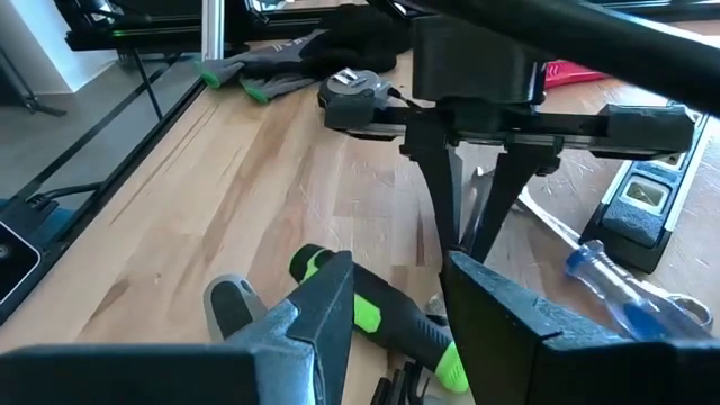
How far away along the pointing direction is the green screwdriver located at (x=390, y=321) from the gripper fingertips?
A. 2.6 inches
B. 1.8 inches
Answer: B
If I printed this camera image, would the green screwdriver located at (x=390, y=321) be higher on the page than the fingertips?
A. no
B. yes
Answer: A
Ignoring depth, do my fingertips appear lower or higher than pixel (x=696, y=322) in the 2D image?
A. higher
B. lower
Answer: A
